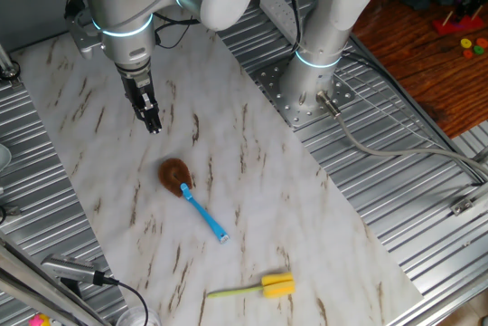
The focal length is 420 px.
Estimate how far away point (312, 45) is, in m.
1.032
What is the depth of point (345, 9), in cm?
90.0
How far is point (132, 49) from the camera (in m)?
0.714
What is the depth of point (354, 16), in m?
0.948
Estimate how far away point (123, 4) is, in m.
0.628
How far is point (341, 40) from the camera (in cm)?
100.7
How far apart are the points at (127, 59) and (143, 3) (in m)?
0.113
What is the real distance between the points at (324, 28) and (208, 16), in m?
0.450
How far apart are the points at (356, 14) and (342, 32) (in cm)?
5.2
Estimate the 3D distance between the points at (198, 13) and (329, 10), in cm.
41.7
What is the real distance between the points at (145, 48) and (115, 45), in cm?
5.3
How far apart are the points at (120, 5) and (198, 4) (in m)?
0.118
